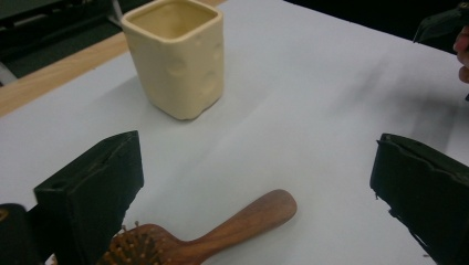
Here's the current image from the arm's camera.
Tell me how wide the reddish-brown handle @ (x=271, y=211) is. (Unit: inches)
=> Around 0.9 inches across.
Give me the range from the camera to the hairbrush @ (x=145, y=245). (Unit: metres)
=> Approximately 0.190 metres.
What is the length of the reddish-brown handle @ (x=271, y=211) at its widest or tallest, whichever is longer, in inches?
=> That's around 3.6 inches.
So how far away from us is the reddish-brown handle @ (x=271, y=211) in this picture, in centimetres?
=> The depth is 21.1 centimetres.
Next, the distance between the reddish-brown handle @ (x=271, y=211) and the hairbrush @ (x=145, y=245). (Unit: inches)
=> Around 4.2 inches.
